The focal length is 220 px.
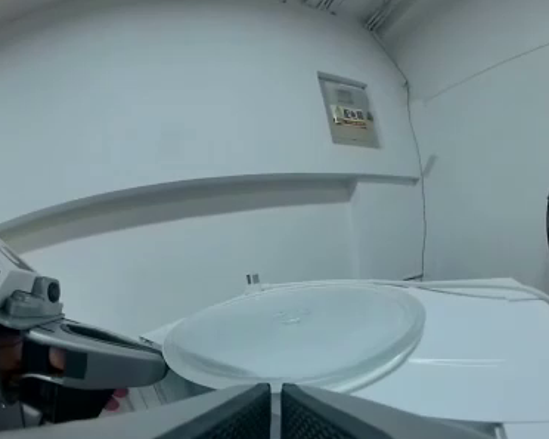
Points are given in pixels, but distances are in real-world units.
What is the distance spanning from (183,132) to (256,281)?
3.257 ft

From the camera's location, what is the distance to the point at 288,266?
1312 millimetres

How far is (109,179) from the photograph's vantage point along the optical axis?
0.944 metres

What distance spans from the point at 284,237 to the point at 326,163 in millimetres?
514

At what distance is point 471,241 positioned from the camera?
3.997 feet

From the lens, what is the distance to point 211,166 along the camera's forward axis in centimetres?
111.9

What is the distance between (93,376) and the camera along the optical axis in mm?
94

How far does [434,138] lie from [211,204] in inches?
65.65

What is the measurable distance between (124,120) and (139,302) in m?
0.928

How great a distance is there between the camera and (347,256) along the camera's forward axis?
1.469m

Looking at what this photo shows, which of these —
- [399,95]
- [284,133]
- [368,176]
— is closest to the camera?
[284,133]

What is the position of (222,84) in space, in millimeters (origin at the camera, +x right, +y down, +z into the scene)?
(-288, -763, 1209)

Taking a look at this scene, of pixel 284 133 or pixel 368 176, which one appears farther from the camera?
pixel 368 176

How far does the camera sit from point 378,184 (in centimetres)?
152.0

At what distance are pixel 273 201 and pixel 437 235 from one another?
1.240 meters

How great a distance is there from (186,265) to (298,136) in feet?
3.140

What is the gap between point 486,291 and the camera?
0.572 ft

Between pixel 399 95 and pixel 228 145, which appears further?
pixel 399 95

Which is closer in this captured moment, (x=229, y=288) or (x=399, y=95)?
(x=229, y=288)

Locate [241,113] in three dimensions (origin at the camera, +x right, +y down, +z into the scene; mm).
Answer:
(-179, -588, 1220)

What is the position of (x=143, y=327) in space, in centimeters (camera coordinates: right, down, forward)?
(-70.2, 53.4, 98.1)

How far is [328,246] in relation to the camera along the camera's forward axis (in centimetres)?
142.8

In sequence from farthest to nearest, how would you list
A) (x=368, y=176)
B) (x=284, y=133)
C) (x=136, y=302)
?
(x=368, y=176), (x=284, y=133), (x=136, y=302)
